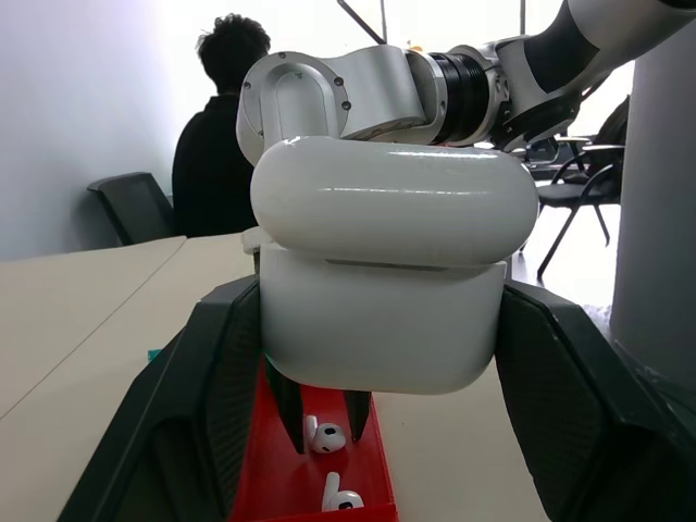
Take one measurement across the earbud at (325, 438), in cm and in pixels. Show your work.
Physical size ~ 1.6 cm
Edge pixels: (325, 423), (325, 452)
Size in pixels = 452 - 423 = 29 px
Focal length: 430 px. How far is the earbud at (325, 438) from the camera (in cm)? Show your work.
Distance = focal length * physical size / size in pixels = 430 * 1.6 / 29 = 23.7 cm
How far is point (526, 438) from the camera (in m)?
0.078
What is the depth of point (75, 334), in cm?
45.6
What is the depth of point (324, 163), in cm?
7.7
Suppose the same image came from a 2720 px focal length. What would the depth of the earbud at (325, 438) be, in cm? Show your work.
Distance = focal length * physical size / size in pixels = 2720 * 1.6 / 29 = 150.1 cm
